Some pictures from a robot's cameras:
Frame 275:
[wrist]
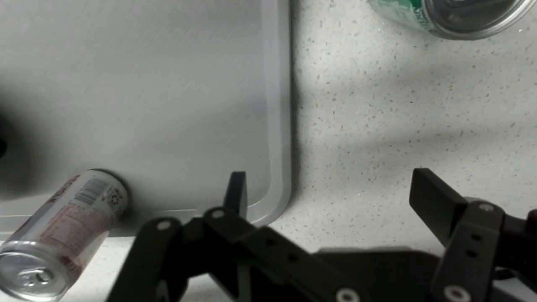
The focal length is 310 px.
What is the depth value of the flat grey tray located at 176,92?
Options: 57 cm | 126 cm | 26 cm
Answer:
26 cm
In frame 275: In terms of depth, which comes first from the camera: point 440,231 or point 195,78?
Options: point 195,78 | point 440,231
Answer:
point 440,231
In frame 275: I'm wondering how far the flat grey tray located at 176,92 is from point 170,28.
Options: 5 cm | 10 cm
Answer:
5 cm
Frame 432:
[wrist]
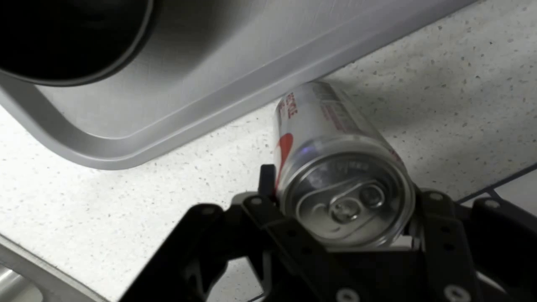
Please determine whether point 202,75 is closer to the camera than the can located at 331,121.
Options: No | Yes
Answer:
No
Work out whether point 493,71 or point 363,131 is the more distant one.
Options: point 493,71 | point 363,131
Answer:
point 493,71
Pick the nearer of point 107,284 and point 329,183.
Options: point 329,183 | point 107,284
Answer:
point 329,183
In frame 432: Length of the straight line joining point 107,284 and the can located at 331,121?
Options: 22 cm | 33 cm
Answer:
33 cm
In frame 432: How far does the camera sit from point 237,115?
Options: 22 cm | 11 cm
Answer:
22 cm
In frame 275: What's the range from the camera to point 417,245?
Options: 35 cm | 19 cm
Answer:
35 cm
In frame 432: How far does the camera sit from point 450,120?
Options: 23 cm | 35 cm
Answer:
23 cm
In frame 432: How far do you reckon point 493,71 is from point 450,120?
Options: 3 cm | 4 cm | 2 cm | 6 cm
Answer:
4 cm
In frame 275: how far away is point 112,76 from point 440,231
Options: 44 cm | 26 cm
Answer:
26 cm
